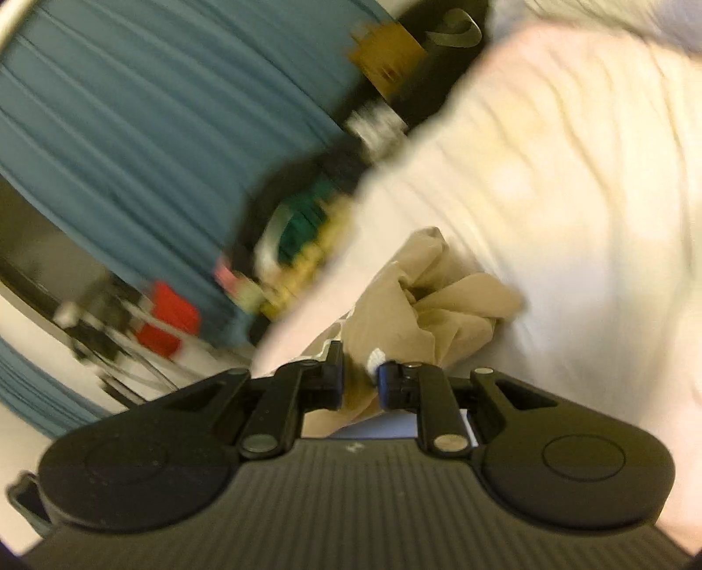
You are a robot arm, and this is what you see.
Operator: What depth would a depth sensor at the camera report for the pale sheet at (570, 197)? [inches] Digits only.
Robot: 8.7
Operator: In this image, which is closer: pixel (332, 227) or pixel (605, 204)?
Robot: pixel (605, 204)
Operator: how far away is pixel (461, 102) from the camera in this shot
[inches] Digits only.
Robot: 15.7
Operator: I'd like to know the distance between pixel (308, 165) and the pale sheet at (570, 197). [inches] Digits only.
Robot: 33.9
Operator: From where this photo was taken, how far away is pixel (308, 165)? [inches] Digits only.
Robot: 38.2
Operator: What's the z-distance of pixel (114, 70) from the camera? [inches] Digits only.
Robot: 34.1
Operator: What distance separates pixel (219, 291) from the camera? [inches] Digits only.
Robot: 52.8
